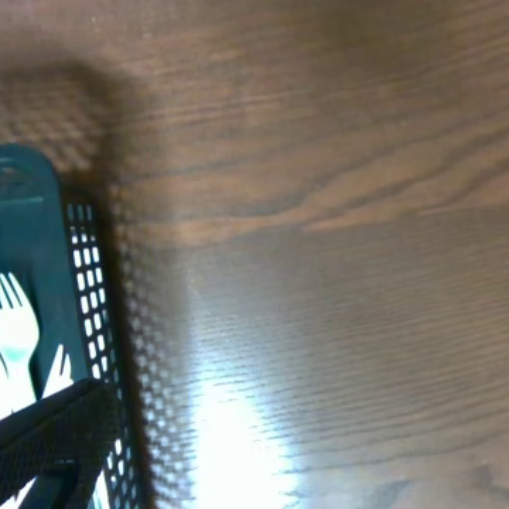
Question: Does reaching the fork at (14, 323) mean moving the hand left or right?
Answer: left

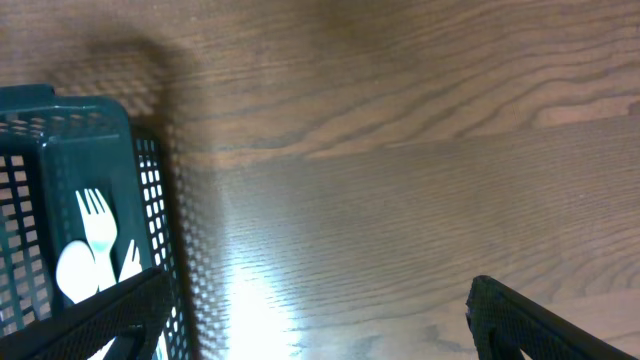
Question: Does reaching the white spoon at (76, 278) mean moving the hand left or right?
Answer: left

